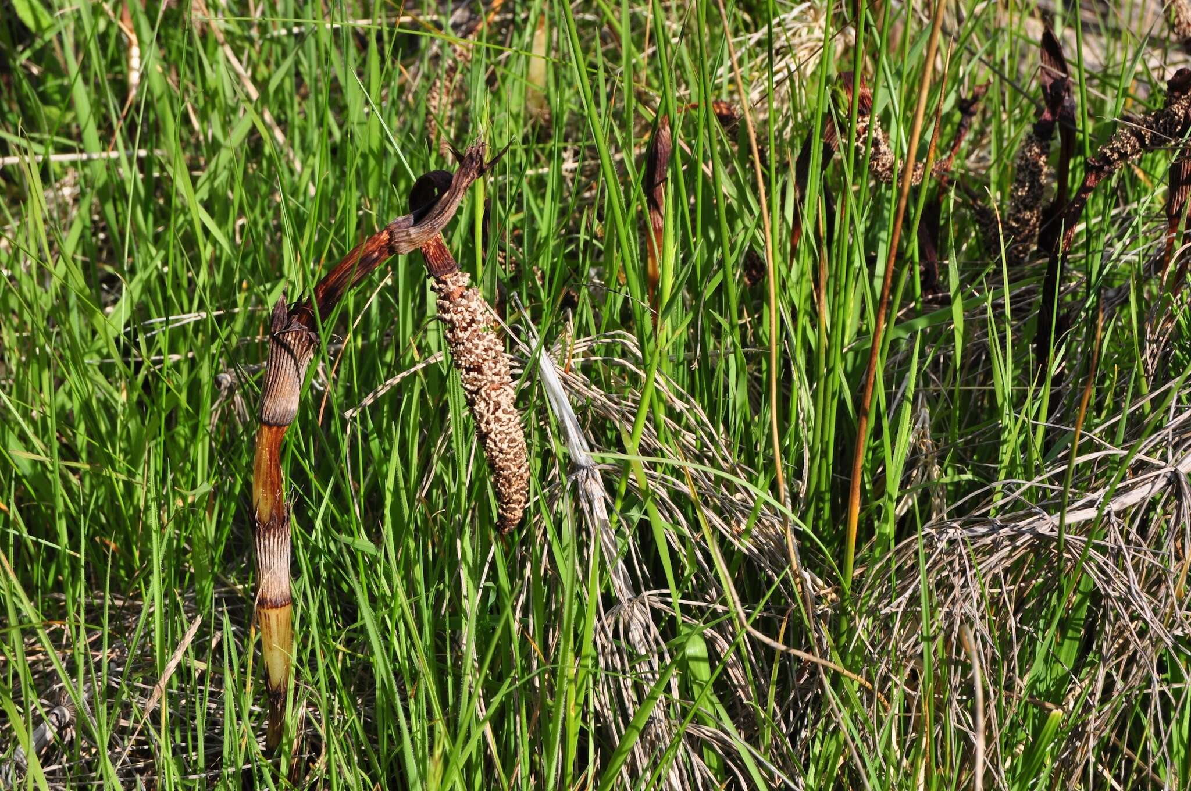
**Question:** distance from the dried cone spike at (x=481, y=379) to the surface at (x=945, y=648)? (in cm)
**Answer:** 17.4cm

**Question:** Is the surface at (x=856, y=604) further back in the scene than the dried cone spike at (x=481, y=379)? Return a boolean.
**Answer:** true

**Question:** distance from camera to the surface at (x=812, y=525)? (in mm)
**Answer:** 498mm

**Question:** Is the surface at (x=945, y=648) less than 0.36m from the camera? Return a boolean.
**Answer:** false

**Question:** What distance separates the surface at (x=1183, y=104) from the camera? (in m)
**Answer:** 0.473m

